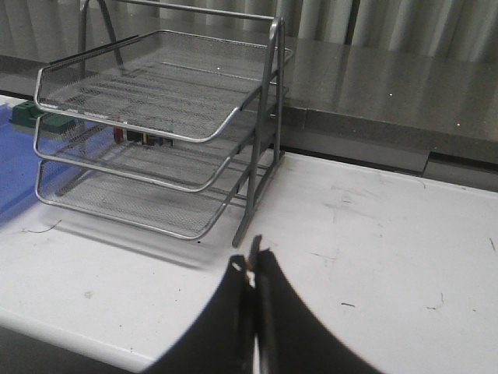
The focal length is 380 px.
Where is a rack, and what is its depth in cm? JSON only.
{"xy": [177, 111], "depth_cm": 48.9}
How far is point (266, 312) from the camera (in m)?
0.081
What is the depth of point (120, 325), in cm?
39.3
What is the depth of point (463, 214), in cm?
61.4
